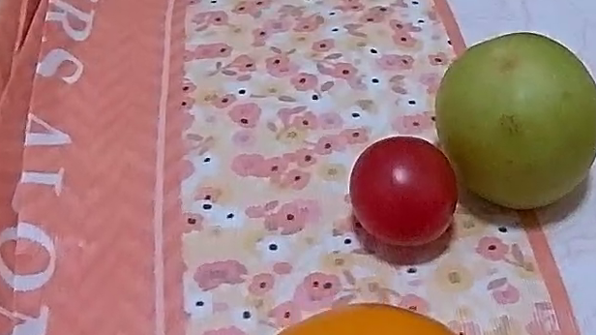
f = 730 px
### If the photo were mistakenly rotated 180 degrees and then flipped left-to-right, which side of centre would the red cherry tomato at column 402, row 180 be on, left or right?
Right.

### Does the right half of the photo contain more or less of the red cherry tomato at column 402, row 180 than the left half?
More.

